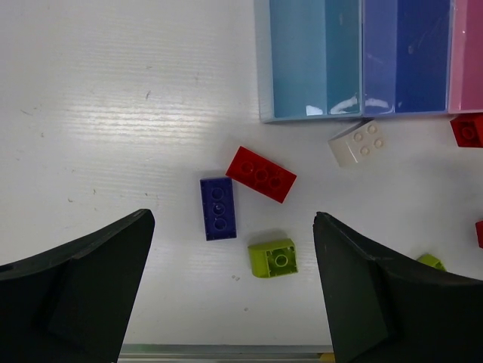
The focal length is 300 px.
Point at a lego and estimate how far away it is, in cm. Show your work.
Location: (260, 174)
Edges: (233, 160), (290, 189)
Size in the image = sqrt((290 - 233)^2 + (189 - 160)^2) = 64 px
Physical size: about 6.3 cm
Depth = focal length * physical size / size in the image = 300 * 6.3 / 64 = 29.5 cm
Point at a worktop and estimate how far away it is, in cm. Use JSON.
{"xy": [113, 113], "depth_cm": 28.7}
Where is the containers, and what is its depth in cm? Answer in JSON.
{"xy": [354, 60], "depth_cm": 23.8}
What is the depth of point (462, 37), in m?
0.302
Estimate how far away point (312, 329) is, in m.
0.345
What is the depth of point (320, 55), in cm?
29.2
